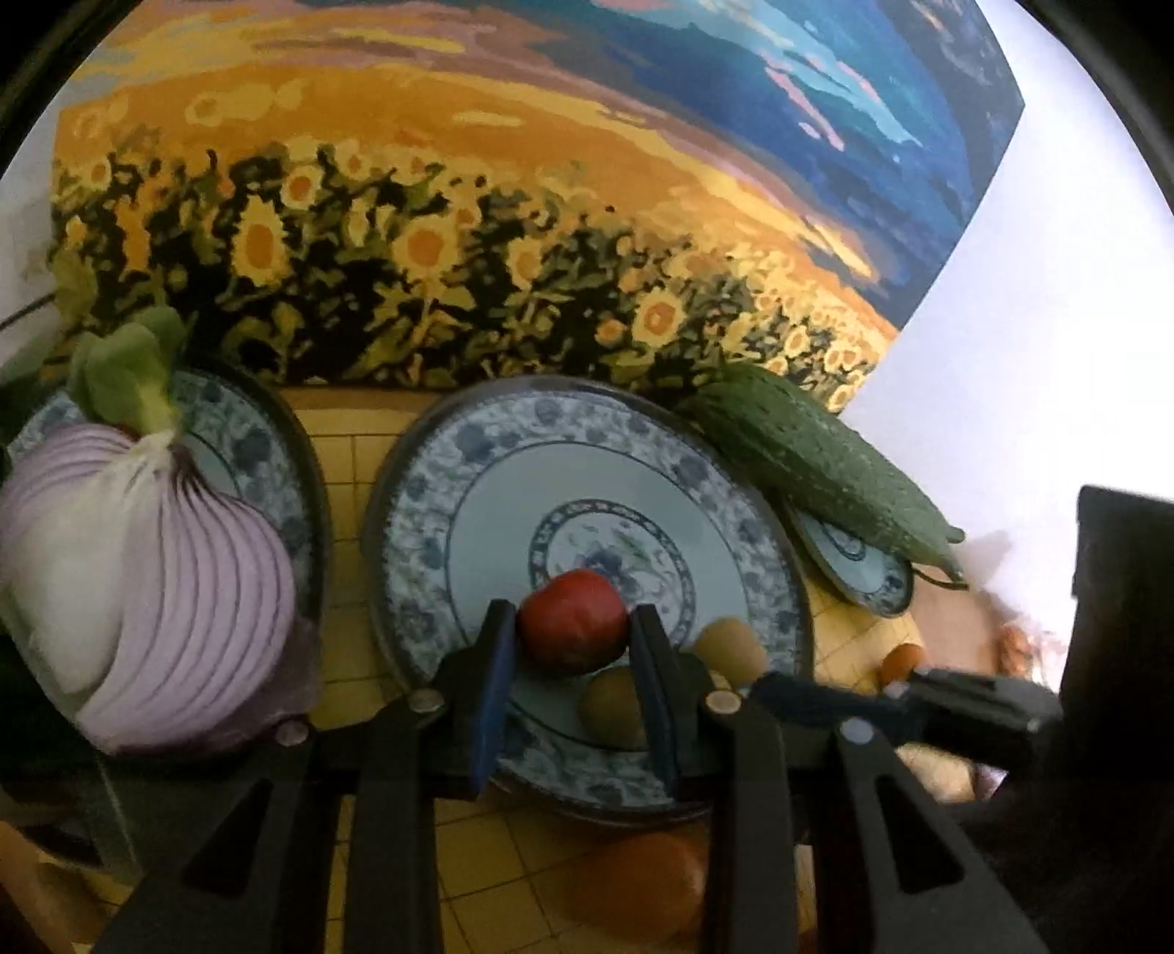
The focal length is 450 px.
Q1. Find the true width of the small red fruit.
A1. Close to 29mm.

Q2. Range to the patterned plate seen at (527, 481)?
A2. It's roughly 168mm from the lens.

